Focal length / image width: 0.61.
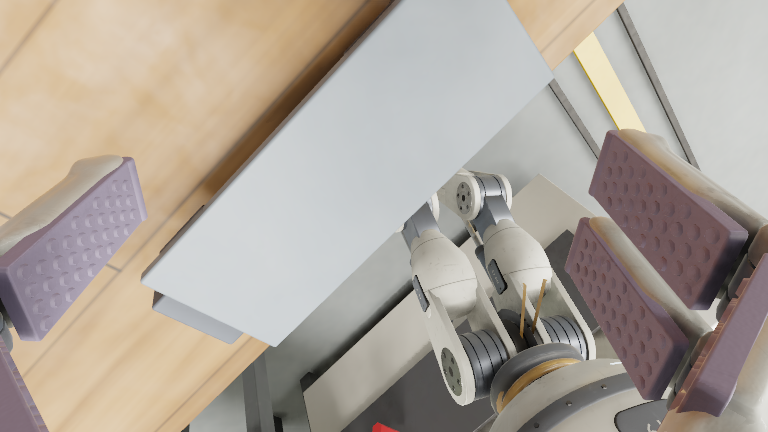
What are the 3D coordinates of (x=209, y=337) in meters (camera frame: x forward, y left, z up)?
(0.394, 0.144, -0.101)

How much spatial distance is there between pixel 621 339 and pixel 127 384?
402mm

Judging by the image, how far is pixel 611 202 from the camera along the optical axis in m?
0.118

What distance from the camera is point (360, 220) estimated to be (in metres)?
0.291

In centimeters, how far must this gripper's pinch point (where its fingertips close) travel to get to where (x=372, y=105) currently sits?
13.7

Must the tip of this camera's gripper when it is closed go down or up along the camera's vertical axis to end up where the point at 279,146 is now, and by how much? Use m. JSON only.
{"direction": "up", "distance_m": 0.031}

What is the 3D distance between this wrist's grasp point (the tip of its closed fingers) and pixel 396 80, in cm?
14.0

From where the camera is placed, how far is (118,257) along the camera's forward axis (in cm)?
33.4

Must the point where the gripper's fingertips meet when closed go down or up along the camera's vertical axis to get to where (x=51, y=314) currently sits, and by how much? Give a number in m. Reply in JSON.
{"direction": "down", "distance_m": 0.025}

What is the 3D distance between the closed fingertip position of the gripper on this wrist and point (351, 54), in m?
0.134

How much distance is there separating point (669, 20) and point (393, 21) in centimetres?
150.6

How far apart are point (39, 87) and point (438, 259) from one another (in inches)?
24.92

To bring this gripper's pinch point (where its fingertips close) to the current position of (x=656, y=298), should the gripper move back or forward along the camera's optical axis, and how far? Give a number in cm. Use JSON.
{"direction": "back", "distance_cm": 2.6}

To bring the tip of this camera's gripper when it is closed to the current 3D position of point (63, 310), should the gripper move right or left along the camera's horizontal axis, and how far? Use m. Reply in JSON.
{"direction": "left", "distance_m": 0.061}

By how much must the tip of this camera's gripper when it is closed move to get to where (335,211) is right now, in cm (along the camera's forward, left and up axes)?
(15.2, 2.4, -0.3)

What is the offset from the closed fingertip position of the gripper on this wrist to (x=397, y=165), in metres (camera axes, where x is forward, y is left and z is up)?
(0.149, -0.013, 0.024)

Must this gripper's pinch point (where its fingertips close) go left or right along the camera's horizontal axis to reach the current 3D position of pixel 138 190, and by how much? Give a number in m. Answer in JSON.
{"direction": "left", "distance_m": 0.060}

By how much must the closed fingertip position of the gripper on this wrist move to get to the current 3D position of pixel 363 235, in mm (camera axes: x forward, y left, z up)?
(167, 8, -18)

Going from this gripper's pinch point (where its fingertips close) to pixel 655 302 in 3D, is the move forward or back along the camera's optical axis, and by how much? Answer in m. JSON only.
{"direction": "back", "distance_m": 0.026}

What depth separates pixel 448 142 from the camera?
0.926ft
